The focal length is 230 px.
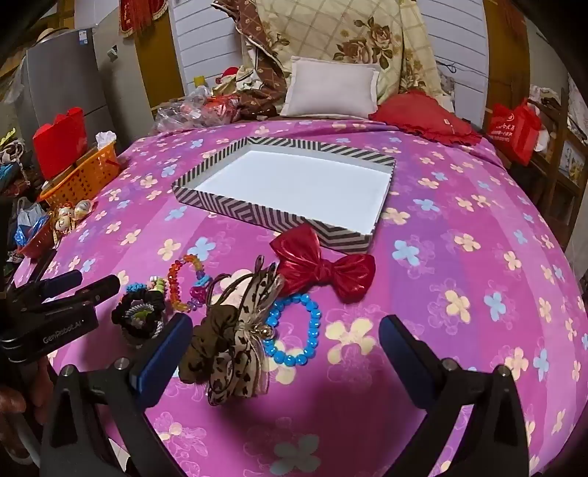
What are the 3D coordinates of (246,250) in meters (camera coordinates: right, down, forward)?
(-0.044, 0.000, 0.265)

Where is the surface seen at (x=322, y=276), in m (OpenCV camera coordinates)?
(0.036, 0.023, 0.206)

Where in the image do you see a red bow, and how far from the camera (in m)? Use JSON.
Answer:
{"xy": [323, 268], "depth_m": 0.209}

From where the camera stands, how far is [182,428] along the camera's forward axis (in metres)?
0.130

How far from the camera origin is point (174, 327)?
8.9cm

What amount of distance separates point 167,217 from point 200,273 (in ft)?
0.542

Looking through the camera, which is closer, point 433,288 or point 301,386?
point 301,386

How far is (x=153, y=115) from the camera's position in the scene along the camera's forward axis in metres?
1.185

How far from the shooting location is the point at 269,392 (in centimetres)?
15.3

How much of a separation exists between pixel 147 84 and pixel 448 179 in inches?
68.06

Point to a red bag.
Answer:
(514, 129)

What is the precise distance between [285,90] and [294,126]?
1.430 ft

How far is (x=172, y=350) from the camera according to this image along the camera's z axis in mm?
81

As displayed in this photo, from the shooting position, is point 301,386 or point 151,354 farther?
point 301,386

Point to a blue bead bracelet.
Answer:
[312,330]

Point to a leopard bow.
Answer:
(235, 367)

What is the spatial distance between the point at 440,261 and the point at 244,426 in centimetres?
26.5

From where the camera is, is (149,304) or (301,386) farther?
(149,304)

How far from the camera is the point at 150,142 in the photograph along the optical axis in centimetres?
73.9

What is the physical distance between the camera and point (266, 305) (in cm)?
18.6

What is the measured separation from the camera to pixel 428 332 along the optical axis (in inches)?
6.55
